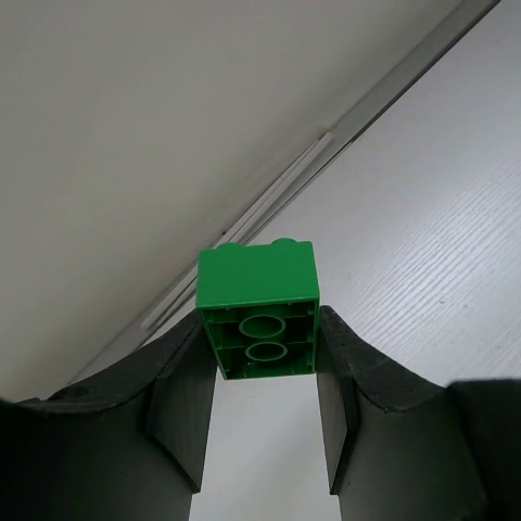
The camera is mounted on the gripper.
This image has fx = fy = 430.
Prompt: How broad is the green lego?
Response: 31 mm

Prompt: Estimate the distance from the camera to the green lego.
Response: 107 mm

